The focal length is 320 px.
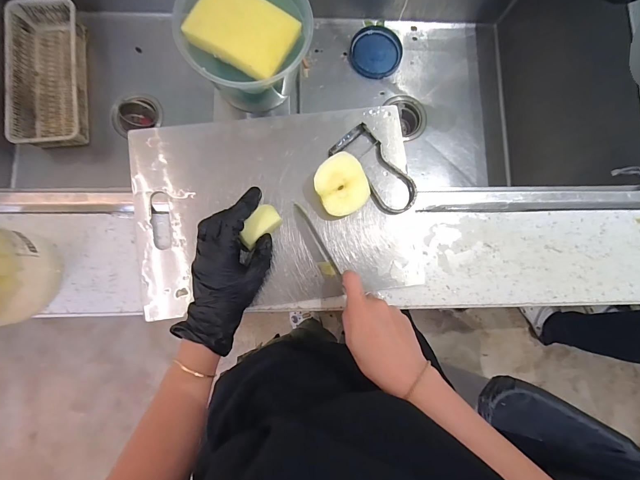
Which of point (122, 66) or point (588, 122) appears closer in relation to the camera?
point (588, 122)

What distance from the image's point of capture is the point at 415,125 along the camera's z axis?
0.745 m

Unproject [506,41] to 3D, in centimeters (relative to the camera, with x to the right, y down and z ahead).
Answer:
(41.3, -44.0, 71.7)

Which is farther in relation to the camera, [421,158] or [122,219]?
[421,158]

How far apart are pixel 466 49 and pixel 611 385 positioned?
1235mm

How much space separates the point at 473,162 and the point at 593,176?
0.751 feet

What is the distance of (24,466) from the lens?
3.392 feet

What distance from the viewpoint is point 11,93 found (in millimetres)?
637

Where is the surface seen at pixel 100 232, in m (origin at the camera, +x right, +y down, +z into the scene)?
(-0.258, -0.009, 0.382)

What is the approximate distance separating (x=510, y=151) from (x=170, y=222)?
700mm

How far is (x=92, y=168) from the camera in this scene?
70.4 cm

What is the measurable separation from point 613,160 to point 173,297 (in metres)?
0.664

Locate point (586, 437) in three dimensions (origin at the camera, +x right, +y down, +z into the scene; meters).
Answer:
(0.598, 0.443, 0.720)

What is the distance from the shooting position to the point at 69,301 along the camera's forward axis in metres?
0.373

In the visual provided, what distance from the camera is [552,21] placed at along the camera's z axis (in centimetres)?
60.9

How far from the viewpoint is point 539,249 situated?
411mm

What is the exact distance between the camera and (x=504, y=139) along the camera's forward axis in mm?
725

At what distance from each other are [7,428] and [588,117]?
1.737 metres

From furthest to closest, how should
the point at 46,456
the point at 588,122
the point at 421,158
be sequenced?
the point at 46,456 → the point at 421,158 → the point at 588,122

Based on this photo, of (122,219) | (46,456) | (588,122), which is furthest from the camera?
(46,456)

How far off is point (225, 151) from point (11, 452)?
52.28 inches

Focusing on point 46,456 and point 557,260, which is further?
point 46,456

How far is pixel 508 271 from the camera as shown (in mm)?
405
